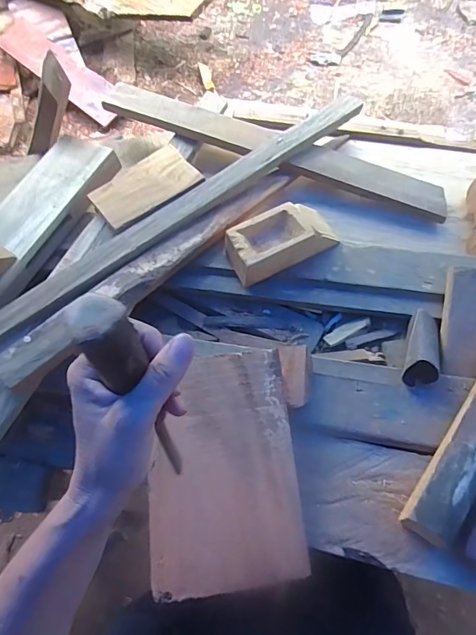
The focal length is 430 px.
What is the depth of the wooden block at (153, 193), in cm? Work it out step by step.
Edge pixels: (99, 214), (186, 160)
Physical size ≈ 14.5 cm
Apparent size = √((186 - 99)² + (214 - 160)²) = 102 px
Depth = focal length · physical size / apparent size = 430 · 14.5 / 102 = 61.1 cm
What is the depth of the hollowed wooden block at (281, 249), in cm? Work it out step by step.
Edge pixels: (229, 263), (323, 218)
Physical size ≈ 13.8 cm
Apparent size = √((323 - 229)² + (263 - 218)²) = 104 px
Depth = focal length · physical size / apparent size = 430 · 13.8 / 104 = 57.1 cm
